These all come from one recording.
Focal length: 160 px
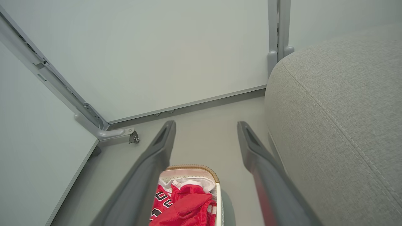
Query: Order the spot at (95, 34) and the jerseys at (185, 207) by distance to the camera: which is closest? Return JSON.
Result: {"value": "jerseys at (185, 207)"}
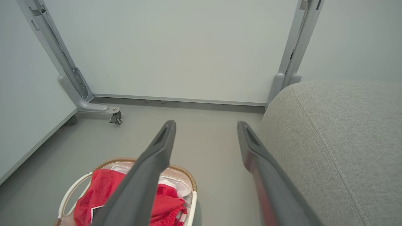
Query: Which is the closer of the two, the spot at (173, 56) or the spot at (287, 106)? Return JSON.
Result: {"value": "spot at (287, 106)"}
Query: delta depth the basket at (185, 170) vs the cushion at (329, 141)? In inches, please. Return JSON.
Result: {"value_in": 6}
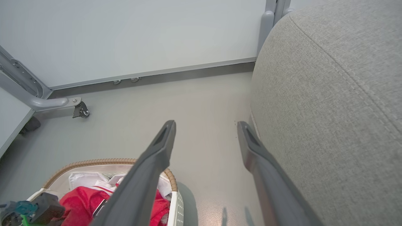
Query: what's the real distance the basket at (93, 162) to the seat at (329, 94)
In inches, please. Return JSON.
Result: {"value_in": 16}
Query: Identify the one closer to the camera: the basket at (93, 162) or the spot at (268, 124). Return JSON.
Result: {"value": "spot at (268, 124)"}
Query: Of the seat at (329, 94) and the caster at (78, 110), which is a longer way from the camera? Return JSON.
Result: {"value": "caster"}
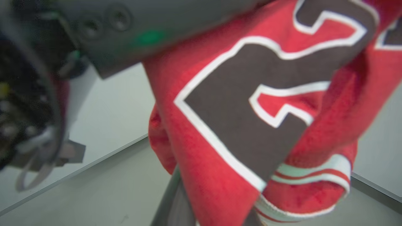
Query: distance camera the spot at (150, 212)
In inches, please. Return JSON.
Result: {"value_in": 19}
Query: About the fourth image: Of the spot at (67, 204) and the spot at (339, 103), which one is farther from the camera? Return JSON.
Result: {"value": "spot at (67, 204)"}
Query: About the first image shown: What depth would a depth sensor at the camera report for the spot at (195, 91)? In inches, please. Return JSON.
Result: {"value_in": 30}
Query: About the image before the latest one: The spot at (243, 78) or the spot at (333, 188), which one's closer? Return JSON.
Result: {"value": "spot at (333, 188)"}
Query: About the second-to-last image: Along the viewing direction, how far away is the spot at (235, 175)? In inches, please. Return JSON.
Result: {"value_in": 16}
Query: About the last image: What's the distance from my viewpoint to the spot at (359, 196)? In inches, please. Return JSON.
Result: {"value_in": 21}
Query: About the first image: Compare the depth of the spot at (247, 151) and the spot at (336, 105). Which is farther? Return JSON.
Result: {"value": "spot at (336, 105)"}
